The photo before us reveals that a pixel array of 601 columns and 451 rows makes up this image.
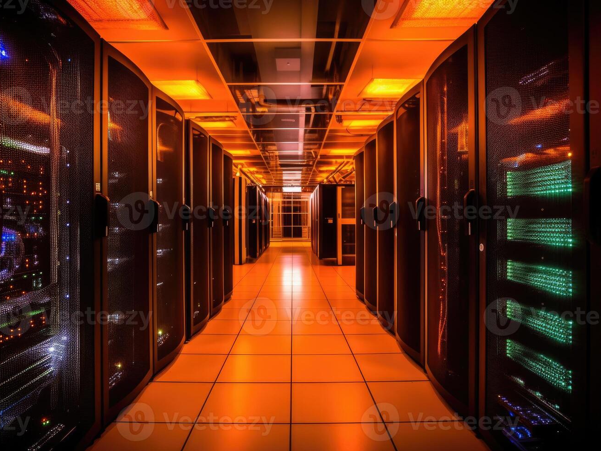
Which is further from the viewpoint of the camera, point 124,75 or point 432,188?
point 432,188

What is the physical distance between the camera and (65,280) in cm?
123

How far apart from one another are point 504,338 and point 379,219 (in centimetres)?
183

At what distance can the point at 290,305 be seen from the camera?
385cm

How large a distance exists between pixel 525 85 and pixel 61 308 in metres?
2.16

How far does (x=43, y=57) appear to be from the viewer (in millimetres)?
1095

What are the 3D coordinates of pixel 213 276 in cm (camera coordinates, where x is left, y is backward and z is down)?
(105, -341, 62)

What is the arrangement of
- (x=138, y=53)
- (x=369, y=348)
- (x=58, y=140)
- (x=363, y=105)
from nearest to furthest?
(x=58, y=140) < (x=369, y=348) < (x=138, y=53) < (x=363, y=105)

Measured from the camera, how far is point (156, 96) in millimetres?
2006

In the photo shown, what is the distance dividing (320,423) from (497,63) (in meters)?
1.98

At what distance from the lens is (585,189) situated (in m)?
0.87

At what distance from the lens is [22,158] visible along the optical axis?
1.02m

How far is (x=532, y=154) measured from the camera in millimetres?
1181

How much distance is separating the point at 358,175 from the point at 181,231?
103 inches

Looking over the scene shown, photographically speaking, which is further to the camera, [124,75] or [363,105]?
[363,105]

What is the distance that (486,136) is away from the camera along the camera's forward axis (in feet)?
4.52

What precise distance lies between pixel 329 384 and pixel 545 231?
5.00 ft

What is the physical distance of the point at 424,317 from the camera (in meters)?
2.07

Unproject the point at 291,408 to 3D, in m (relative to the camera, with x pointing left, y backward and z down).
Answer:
(0.05, -1.69, 1.08)

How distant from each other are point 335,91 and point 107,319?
13.5 ft

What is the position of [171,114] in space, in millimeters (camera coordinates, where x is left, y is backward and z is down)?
(1037, -2258, -890)

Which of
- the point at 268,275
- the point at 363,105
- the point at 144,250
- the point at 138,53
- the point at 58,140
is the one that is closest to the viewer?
the point at 58,140
